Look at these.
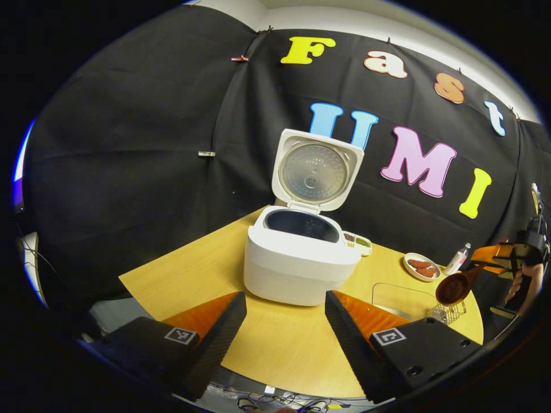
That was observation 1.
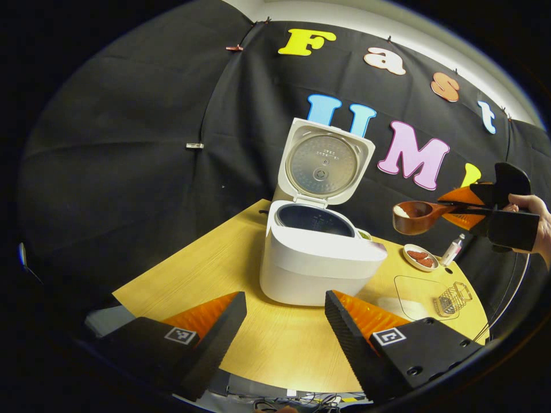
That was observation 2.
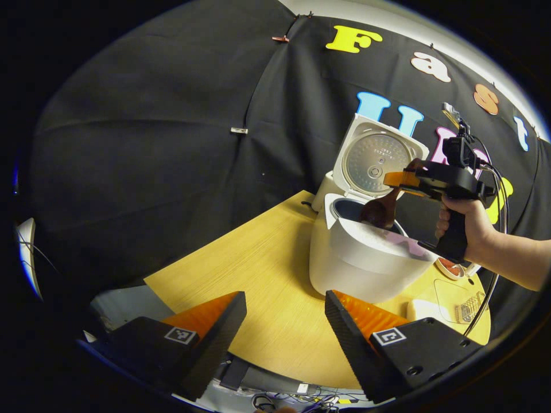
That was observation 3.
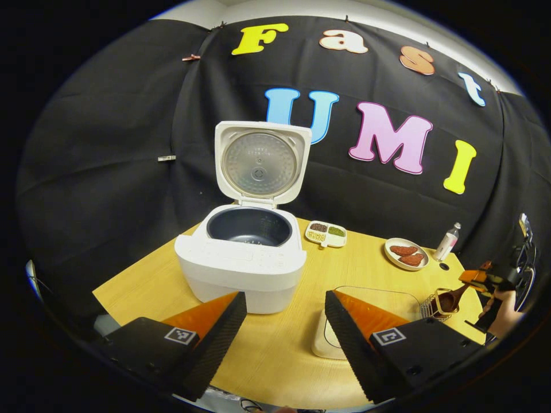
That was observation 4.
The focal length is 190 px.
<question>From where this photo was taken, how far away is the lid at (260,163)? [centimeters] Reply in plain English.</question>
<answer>45.5 cm, roughly.</answer>
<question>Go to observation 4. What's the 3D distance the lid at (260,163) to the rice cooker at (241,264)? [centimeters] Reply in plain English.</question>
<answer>About 29.9 cm.</answer>
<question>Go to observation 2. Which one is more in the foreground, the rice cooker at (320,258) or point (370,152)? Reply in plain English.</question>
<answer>The rice cooker at (320,258) is closest.</answer>
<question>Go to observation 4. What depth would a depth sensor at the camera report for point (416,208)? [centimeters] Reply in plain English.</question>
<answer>Point (416,208) sits about 65.9 cm away.</answer>
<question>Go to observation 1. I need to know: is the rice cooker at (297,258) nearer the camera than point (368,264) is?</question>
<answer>Yes.</answer>
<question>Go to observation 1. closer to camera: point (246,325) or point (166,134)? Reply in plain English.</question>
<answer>It looks like point (246,325) is nearer.</answer>
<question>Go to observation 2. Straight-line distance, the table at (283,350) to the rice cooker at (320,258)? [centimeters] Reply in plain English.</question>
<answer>Just about 20.7 cm.</answer>
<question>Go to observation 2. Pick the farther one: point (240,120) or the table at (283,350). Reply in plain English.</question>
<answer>Point (240,120) is farther.</answer>
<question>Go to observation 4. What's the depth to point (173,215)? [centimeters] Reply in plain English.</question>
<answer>It's roughly 99.0 cm from the lens.</answer>
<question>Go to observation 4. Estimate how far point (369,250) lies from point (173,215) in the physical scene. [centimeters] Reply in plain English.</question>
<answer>~105.4 cm</answer>
